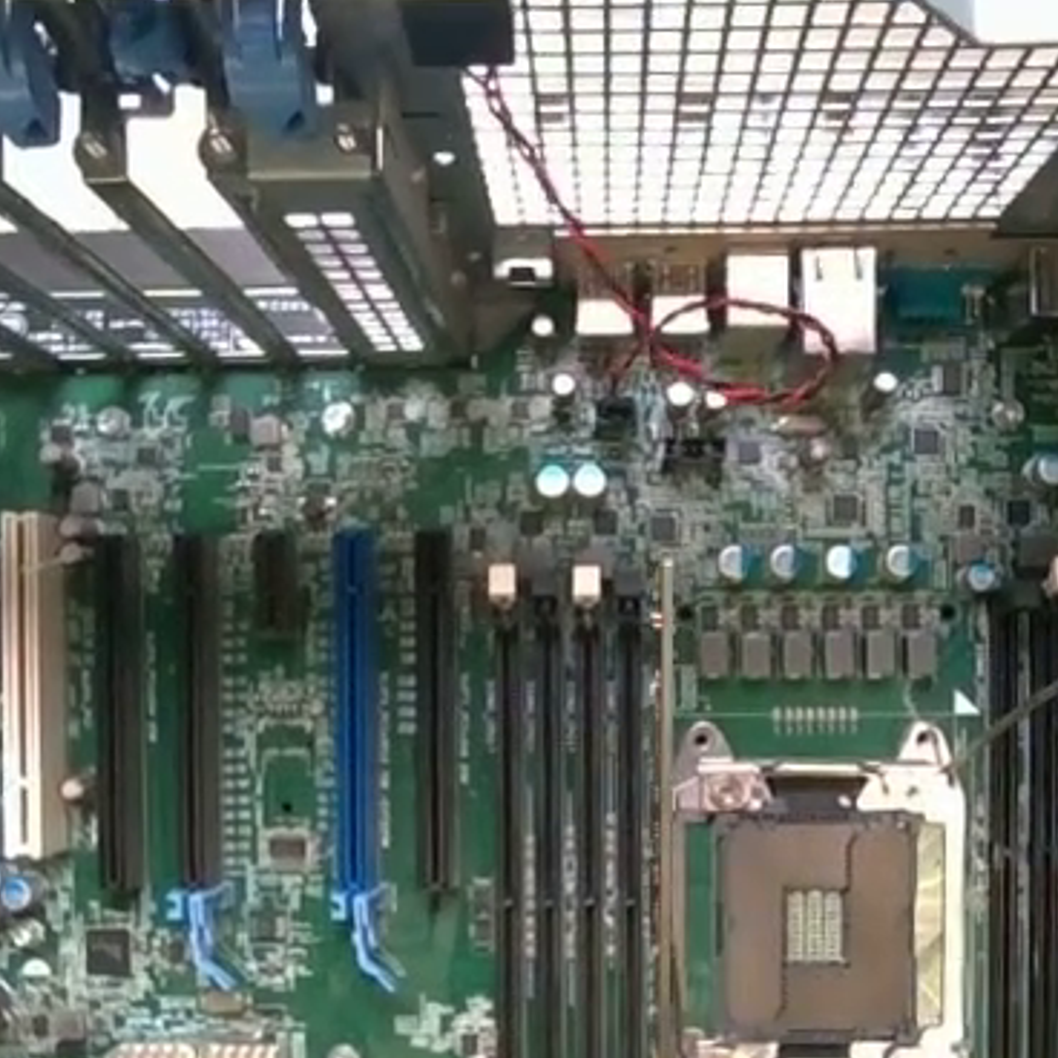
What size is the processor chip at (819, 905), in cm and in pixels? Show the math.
Physical size ≈ 5.7 cm
Endpoints: (819, 820), (819, 1042)
Size in the image = 1042 - 820 = 222 px
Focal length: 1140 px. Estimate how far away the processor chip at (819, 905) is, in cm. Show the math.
Distance from the camera = focal length · physical size / size in the image = 1140 · 5.7 / 222 = 29.3 cm
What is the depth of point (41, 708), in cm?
28.0
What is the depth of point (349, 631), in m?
0.284
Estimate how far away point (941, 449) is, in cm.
28.8
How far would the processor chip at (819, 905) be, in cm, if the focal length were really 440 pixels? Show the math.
Distance from the camera = focal length · physical size / size in the image = 440 · 5.7 / 222 = 11.3 cm
